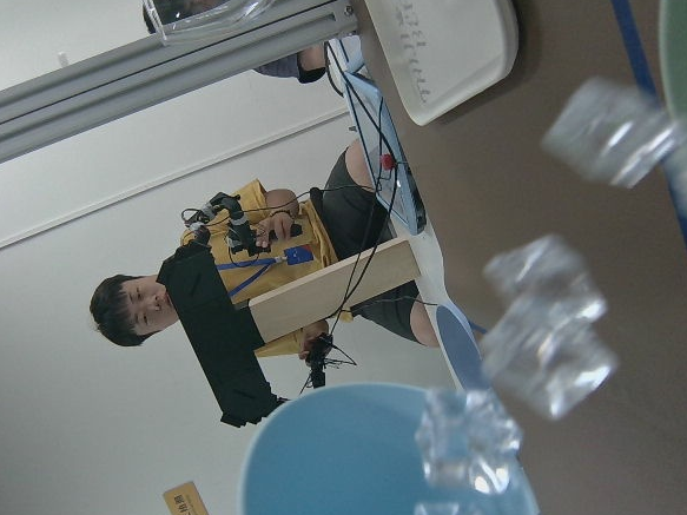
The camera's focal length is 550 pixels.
### Distance to point x=479, y=43 exceeds distance to point x=599, y=143 by how much?
(A) 73 mm
(B) 22 mm
(C) 40 mm
A

### Which object has the greater depth, point x=30, y=358 or point x=450, y=7?
(A) point x=30, y=358
(B) point x=450, y=7
A

### I'd like the distance from the camera to point x=308, y=151.
(A) 1191 mm
(B) 2503 mm
(C) 270 mm
(D) 567 mm
B

### Tell me the distance between point x=30, y=358 and point x=599, y=143.
(A) 2636 mm
(B) 5619 mm
A

### What is the true 3D distance from point x=11, y=139 to point x=308, y=151?
(A) 545 mm
(B) 1986 mm
(C) 1291 mm
(D) 839 mm
B

### How far is point x=508, y=139 from me, looking through this camera?
(A) 387 mm
(B) 182 mm
(C) 265 mm
(D) 565 mm
A

### what depth is point x=11, y=139 at
(A) 975 mm
(B) 558 mm
B

### Tell me the distance between point x=450, y=7 and point x=479, y=43.
(A) 22 mm
(B) 73 mm
(C) 40 mm
(D) 133 mm
C

